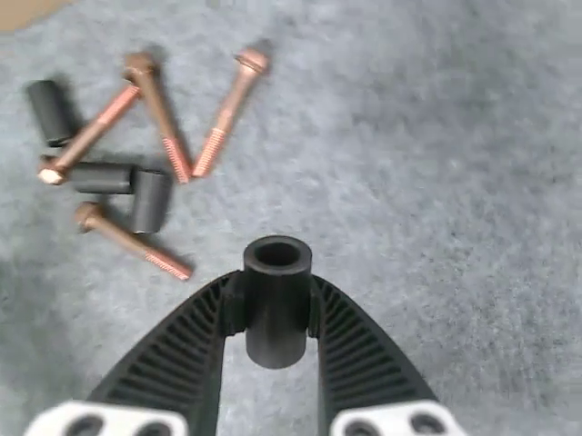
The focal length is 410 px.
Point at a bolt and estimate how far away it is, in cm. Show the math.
Pixel: (89, 217)
Edge pixels: (78, 209), (168, 272)
Size in the image = sqrt((168 - 78)**2 + (272 - 209)**2) = 110 px
True size ~ 6.1 cm
Distance = focal length * true size / size in the image = 410 * 6.1 / 110 = 22.7 cm
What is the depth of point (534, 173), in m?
0.22
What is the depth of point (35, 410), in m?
0.27
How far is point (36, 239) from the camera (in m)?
0.25
